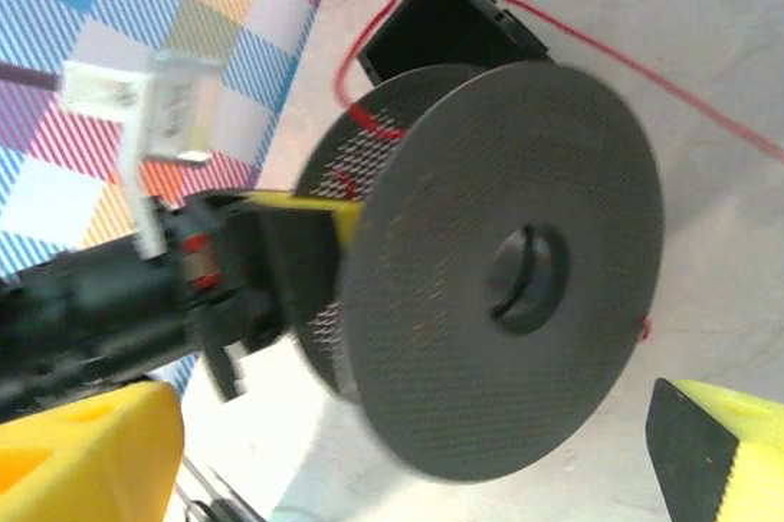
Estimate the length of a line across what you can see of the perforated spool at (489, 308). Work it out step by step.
Physical size ≈ 18.5 cm
Edge pixels: (434, 474), (569, 70)
Size in pixels = √((569 − 434)² + (474 − 70)²) = 426 px
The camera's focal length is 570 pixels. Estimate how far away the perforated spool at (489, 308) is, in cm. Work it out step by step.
Depth = focal length × physical size / size in pixels = 570 × 18.5 / 426 = 24.8 cm
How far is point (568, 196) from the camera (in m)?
0.258
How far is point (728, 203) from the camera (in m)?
0.339
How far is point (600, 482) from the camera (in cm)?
33.7
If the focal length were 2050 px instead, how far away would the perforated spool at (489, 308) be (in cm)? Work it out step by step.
Depth = focal length × physical size / size in pixels = 2050 × 18.5 / 426 = 89.0 cm
